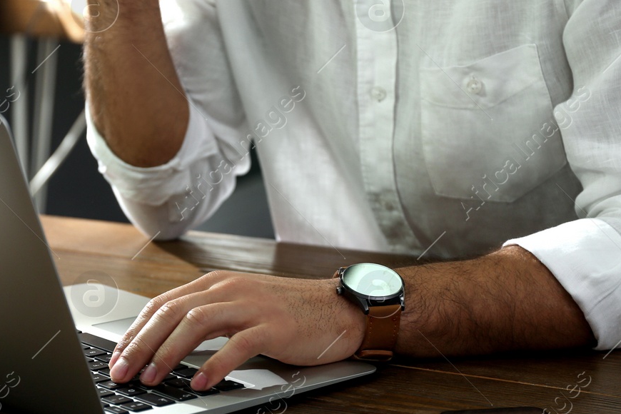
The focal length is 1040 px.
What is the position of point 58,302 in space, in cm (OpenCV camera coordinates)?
(-15, 6, 63)

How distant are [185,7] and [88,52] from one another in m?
0.16

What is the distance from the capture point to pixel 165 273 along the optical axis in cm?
106

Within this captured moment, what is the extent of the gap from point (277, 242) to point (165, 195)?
162 mm

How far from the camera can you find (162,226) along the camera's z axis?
1.20 metres

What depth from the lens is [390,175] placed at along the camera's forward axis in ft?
4.16

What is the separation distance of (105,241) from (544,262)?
509mm

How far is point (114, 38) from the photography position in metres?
1.23

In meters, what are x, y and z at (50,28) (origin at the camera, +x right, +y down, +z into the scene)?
(-0.60, -0.41, 2.35)

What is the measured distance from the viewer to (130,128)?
123cm

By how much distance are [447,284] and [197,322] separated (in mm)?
242

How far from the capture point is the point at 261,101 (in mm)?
1364

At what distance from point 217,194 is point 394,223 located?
0.24 meters

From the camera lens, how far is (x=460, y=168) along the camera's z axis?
1.22m

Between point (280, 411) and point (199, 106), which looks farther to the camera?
point (199, 106)

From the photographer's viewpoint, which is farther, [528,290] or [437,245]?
[437,245]

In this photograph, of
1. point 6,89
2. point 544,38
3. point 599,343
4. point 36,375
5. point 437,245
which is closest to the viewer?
point 36,375

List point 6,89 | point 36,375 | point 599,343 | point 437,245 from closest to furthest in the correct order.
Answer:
point 36,375, point 599,343, point 437,245, point 6,89

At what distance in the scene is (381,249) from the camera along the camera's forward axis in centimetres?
140

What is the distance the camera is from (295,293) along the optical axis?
838mm

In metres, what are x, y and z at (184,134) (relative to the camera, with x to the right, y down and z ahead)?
(-0.16, -0.09, 1.29)

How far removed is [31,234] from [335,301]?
1.00 ft

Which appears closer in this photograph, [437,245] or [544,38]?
[544,38]
